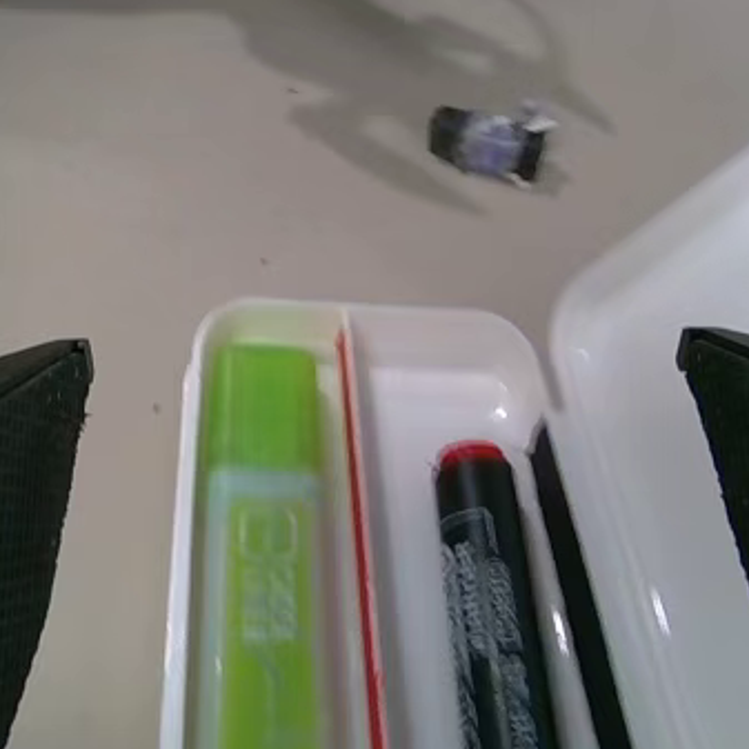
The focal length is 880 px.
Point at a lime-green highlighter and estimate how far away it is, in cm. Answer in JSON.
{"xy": [261, 698], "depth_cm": 16.0}
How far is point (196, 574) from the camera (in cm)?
18.3
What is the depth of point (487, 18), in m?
0.369
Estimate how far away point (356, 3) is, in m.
0.361
